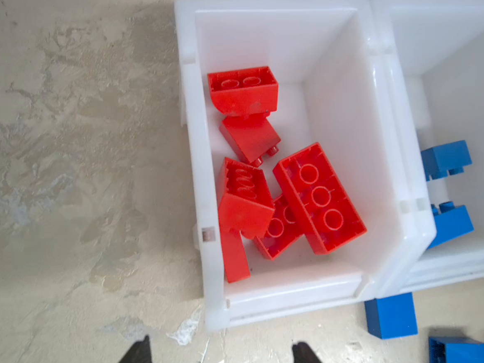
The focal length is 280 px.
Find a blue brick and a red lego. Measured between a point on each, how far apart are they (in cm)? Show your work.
Blue brick: pixel (389, 313), depth ≈ 21.3 cm
Red lego: pixel (328, 219), depth ≈ 18.6 cm
Gap in the image plane ≈ 8.9 cm
Depth gap = 21.3 − 18.6 = 2.7 cm
Total distance = √(gap in the image plane² + depth gap²) = √(8.9² + 2.7²) = 9.3 cm
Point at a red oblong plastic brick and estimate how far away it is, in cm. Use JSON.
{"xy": [246, 207], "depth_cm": 15.9}
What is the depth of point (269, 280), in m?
0.18
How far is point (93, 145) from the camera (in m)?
0.21
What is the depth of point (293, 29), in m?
0.18
